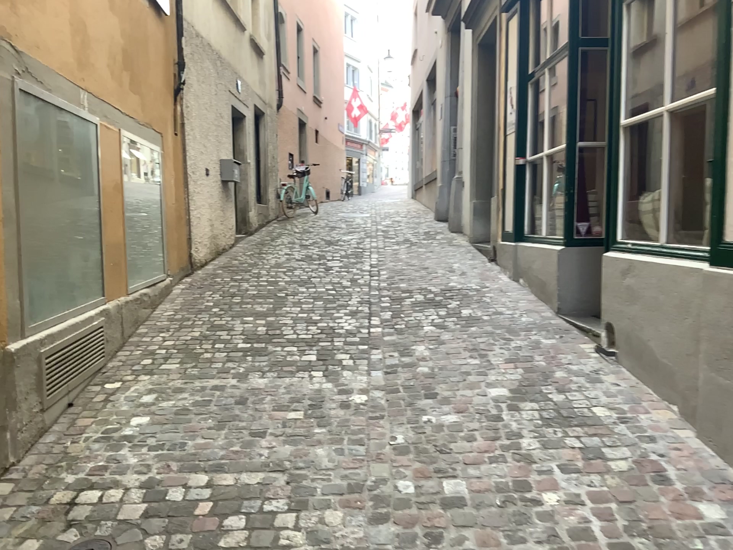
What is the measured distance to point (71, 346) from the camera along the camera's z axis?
3.43 meters

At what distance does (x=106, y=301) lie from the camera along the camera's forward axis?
13.5 feet

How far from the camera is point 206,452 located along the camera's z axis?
286cm

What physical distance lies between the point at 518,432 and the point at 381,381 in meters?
0.98

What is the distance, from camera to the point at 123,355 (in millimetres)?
4230

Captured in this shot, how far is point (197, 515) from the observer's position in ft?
7.80

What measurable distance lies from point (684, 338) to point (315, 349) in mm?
2290

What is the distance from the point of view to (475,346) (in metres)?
4.18

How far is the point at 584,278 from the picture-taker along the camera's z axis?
455cm

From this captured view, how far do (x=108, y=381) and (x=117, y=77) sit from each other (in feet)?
7.38

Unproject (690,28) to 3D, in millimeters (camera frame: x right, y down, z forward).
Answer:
(1933, -1446, 3584)

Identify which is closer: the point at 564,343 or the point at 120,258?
the point at 564,343

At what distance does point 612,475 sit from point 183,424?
6.75ft

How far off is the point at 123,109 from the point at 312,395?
8.90ft

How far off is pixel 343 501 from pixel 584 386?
1646 mm

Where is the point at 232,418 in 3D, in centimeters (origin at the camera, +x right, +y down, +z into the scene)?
(-67, 75, 320)

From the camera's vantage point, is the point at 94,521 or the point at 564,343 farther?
the point at 564,343

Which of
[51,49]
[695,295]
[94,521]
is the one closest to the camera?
[94,521]

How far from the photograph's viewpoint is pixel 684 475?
249 centimetres

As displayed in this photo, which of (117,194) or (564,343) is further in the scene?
(117,194)

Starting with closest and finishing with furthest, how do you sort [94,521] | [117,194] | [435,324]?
[94,521], [117,194], [435,324]

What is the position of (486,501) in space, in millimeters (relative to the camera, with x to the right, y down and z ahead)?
(490, 877, 2371)

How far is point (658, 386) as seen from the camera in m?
3.24
